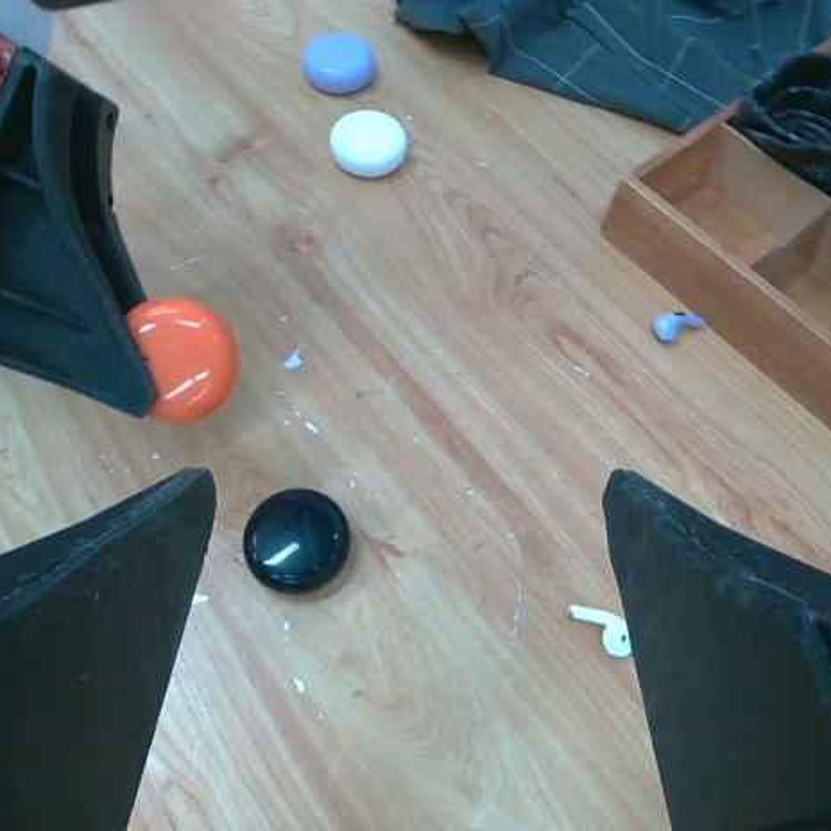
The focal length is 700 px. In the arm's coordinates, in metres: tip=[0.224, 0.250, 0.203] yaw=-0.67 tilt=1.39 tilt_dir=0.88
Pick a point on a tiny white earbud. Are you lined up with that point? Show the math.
Tiny white earbud: pixel (599, 616)
Spot straight below the gripper: (384, 651)
Error right in the image ≈ 0.099 m
Error up in the image ≈ 0.016 m
Image right, in the arm's axes = (cos(yaw), sin(yaw)) = (cos(-0.67), sin(-0.67)) = (0.784, -0.621)
Image up, in the arm's axes = (-sin(yaw), cos(yaw)) = (0.621, 0.784)
Move = error right × image right + error up × image up = 0.099 × (0.784, -0.621) + 0.016 × (0.621, 0.784) = (0.088, -0.049) m
Goal = tip + move = (0.224, 0.250) + (0.088, -0.049) = (0.312, 0.201) m
Distance to move = √(0.088² + (-0.049)²) = 0.101 m
Lined up (within 0.02 m)? 0.101 ≥ 0.02, so no
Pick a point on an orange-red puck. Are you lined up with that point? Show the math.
Orange-red puck: pixel (185, 342)
Spot straight below the gripper: (384, 651)
Error right in the image ≈ -0.081 m
Error up in the image ≈ 0.093 m
Image right, in the arm's axes = (cos(yaw), sin(yaw)) = (cos(-0.67), sin(-0.67)) = (0.784, -0.621)
Image up, in the arm's axes = (-sin(yaw), cos(yaw)) = (0.621, 0.784)
Move = error right × image right + error up × image up = -0.081 × (0.784, -0.621) + 0.093 × (0.621, 0.784) = (-0.006, 0.123) m
Goal = tip + move = (0.224, 0.250) + (-0.006, 0.123) = (0.218, 0.373) m
Distance to move = √((-0.006)² + 0.123²) = 0.123 m
Lined up (within 0.02 m)? 0.123 ≥ 0.02, so no
